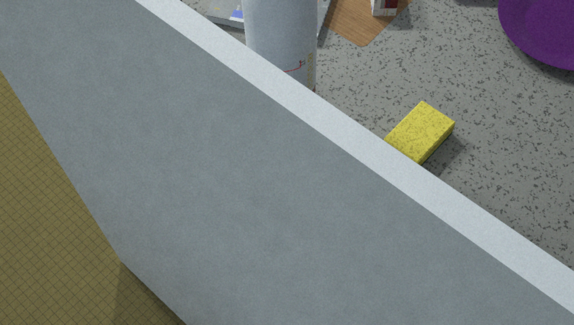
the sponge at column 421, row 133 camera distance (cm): 85
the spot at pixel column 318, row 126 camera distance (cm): 37
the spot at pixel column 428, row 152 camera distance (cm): 84
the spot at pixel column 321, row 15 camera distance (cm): 98
